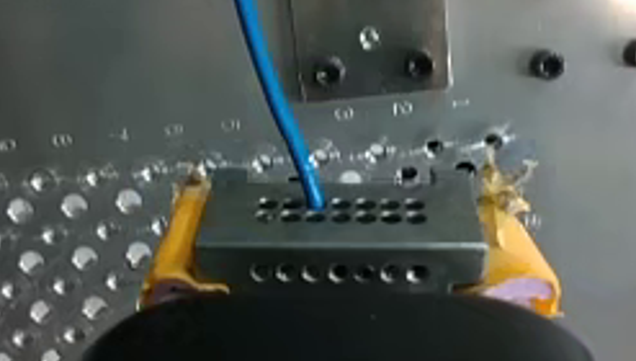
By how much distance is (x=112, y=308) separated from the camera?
29.4 centimetres

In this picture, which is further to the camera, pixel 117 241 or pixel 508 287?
pixel 117 241

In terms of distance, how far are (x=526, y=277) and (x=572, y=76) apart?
7.17 inches

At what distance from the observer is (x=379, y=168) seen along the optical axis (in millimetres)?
282

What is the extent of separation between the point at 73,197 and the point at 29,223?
20 millimetres

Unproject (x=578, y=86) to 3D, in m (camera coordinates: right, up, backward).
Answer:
(0.093, 0.034, -0.276)

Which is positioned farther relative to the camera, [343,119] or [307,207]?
[343,119]

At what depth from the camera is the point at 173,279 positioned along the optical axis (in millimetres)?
112

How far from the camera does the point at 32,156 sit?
0.281 meters

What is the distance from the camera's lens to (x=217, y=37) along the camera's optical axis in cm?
26.7

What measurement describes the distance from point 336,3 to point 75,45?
9.0 centimetres

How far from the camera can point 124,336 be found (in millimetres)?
84

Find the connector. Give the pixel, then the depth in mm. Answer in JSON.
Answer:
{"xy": [336, 230], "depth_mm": 115}

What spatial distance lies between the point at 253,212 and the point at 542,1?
0.186 metres

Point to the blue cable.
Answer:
[243,6]

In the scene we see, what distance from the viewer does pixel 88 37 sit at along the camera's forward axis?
0.881 ft

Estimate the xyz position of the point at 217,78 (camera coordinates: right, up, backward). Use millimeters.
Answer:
(-35, 35, -270)

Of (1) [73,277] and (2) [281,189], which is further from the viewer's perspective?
(1) [73,277]

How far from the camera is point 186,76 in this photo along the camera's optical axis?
27.0cm
